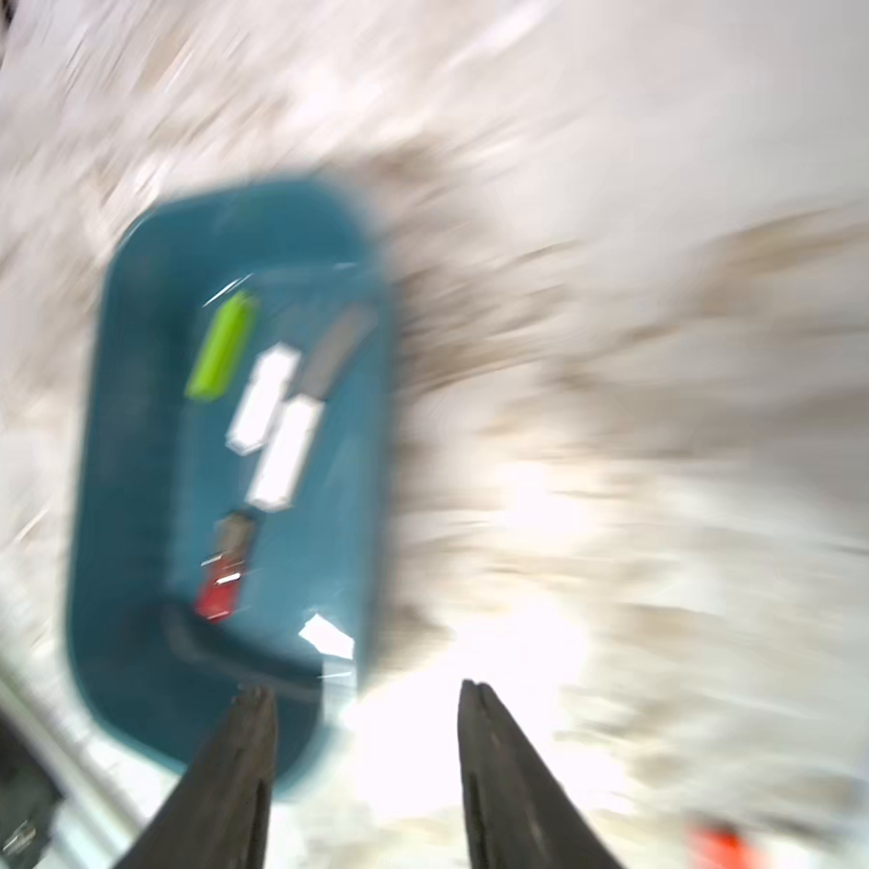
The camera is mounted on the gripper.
### Relative to my gripper, is the white rectangular plastic flash drive at (274, 366) on the left or the right?
left

### Tell me whether the jaws would still fall short of the white rectangular plastic flash drive at (274, 366) once pushed 0.4m along their axis.
no

